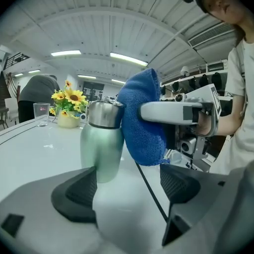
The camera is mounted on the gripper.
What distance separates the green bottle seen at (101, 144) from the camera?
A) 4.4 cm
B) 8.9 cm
B
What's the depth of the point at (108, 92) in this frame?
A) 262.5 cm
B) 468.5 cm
B
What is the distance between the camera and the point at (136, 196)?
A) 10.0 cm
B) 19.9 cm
A
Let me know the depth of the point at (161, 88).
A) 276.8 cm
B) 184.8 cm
B
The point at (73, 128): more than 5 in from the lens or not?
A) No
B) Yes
B
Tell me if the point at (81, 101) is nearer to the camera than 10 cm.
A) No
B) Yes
A
